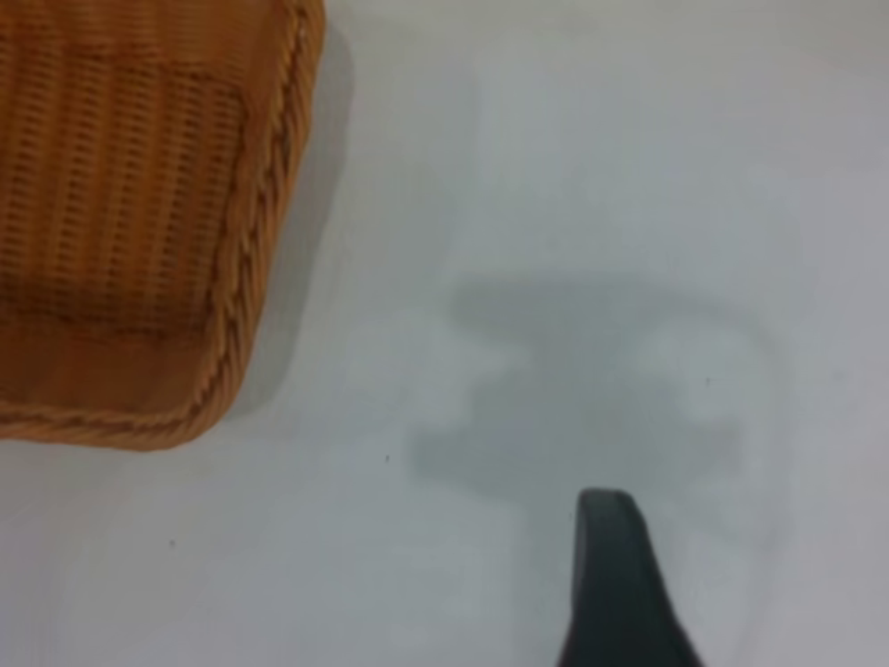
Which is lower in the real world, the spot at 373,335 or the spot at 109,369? The spot at 373,335
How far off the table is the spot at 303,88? 91 mm
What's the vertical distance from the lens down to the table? 412 mm
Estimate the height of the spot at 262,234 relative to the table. 91 mm
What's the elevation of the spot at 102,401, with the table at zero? 74 mm
